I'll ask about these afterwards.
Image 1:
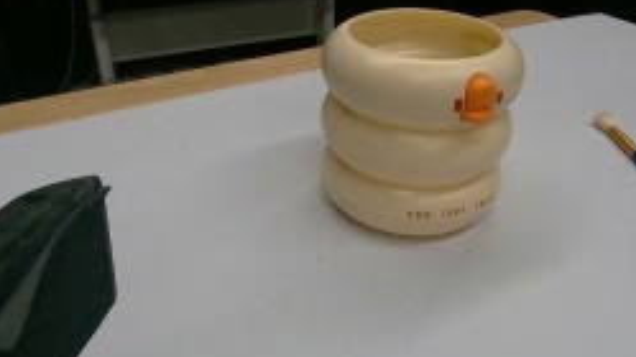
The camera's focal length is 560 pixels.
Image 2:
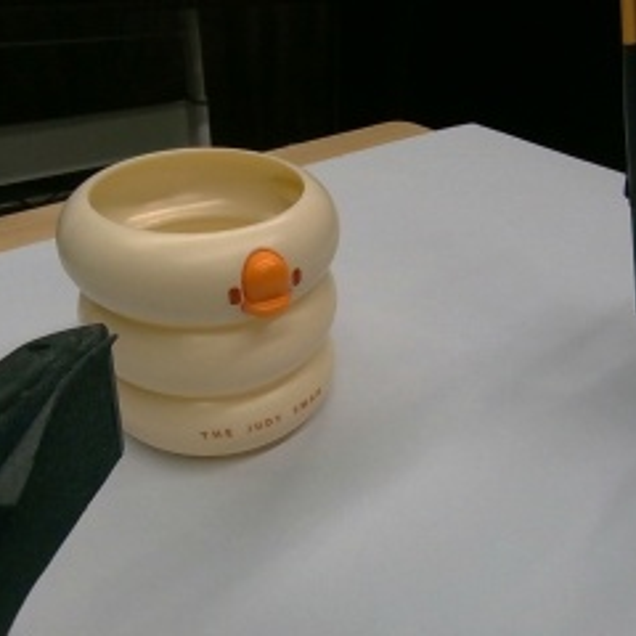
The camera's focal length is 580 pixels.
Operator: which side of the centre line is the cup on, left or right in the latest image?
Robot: Left
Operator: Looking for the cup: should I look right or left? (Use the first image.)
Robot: Right
